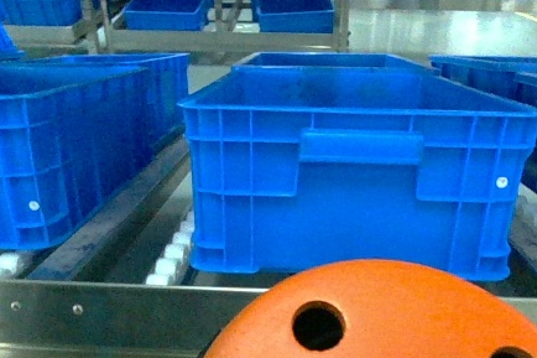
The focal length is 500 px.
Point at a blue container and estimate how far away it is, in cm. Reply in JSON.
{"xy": [323, 165], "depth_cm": 43.8}
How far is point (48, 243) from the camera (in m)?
0.523
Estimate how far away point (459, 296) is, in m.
0.081
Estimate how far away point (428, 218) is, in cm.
46.0
